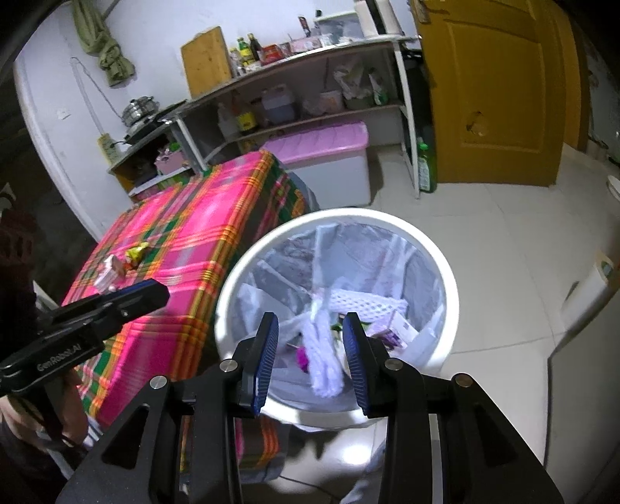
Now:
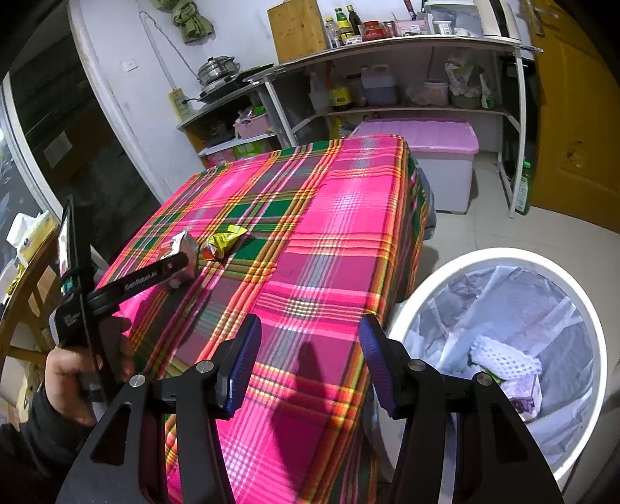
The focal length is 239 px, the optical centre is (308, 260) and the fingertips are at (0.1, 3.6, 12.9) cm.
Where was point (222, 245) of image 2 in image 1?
[134, 255]
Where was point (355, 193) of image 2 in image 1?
[217, 203]
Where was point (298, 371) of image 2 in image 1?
[163, 314]
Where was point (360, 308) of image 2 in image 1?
[201, 270]
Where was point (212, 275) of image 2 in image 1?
[130, 277]
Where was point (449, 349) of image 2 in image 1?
[317, 308]
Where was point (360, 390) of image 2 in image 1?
[198, 317]
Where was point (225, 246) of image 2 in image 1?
[137, 256]
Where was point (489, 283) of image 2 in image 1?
[317, 242]
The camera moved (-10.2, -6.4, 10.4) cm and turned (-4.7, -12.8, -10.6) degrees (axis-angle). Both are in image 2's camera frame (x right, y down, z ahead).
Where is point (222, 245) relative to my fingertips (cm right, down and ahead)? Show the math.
Same point in image 1: (134, 255)
Lens distortion: too large to triangulate
Estimated depth ≈ 26.3 cm
Right of the camera ≈ -10.0 cm
Down from the camera ≈ -1.8 cm
From the fingertips = (right, down, depth) - fingertips = (-10.0, -1.8, 26.3) - (0.1, 3.6, 12.9) = (-10.1, -5.4, 13.4) cm
Between the fingers? no
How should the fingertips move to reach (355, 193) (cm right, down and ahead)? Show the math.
Same point in image 1: (217, 203)
Lens distortion: too large to triangulate
Estimated depth ≈ 27.8 cm
Right of the camera ≈ 5.6 cm
Down from the camera ≈ -8.1 cm
From the fingertips = (right, down, depth) - fingertips = (5.6, -8.1, 27.8) - (0.1, 3.6, 12.9) = (5.5, -11.7, 14.9) cm
Between the fingers? no
